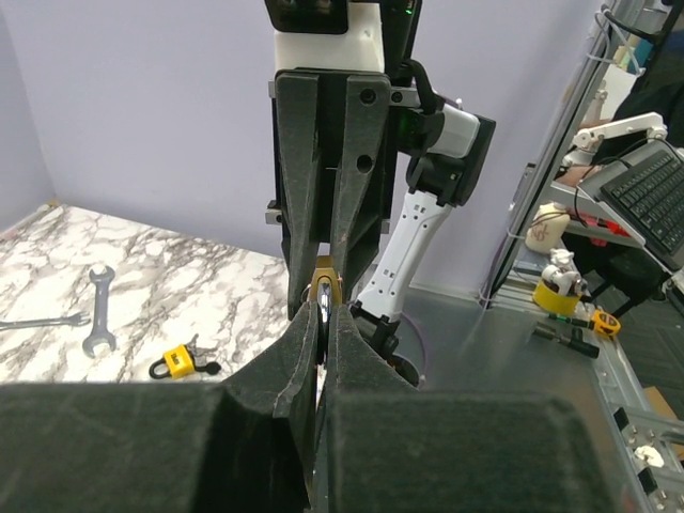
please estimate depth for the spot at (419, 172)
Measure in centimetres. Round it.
59 cm
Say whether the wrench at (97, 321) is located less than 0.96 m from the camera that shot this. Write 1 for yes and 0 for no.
1
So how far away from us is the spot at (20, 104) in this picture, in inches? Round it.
34 in
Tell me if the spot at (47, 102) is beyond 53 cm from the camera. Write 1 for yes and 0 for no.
1
